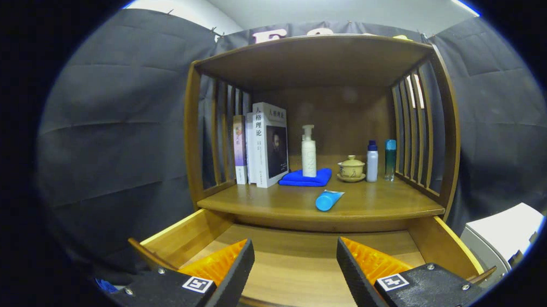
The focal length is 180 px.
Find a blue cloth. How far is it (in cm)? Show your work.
Location: (294, 179)
Endpoints: (281, 179), (329, 177)
Size in the image = √((329 − 281)² + (179 − 177)²) = 48 px
Actual size ≈ 14.5 cm
Depth = focal length × actual size ÷ size in the image = 180 × 14.5 ÷ 48 = 54.4 cm
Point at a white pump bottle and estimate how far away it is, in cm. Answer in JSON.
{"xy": [308, 144], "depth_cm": 53.7}
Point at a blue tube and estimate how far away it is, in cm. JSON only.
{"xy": [325, 201], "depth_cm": 30.6}
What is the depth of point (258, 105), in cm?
46.8
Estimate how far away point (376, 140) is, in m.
0.58
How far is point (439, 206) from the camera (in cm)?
25.1
